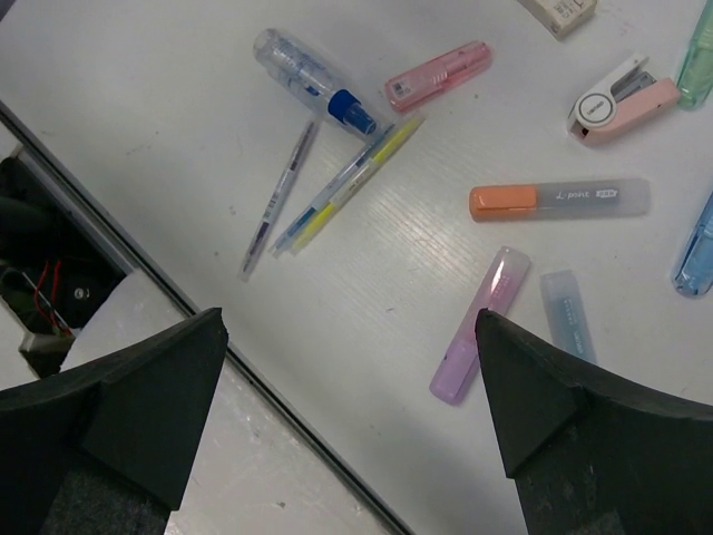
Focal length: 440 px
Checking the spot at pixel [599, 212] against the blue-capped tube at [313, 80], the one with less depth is the spot at pixel [599, 212].
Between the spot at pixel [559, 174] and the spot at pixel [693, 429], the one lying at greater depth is the spot at pixel [559, 174].
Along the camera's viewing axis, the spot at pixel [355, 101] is 342 mm out.
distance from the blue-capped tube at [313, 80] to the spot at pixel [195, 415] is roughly 296 mm
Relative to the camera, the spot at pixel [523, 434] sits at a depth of 104 mm.
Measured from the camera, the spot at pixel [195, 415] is 123 mm away.
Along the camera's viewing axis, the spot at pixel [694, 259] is 278 mm out.
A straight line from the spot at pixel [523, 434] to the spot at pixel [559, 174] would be 258 mm long.
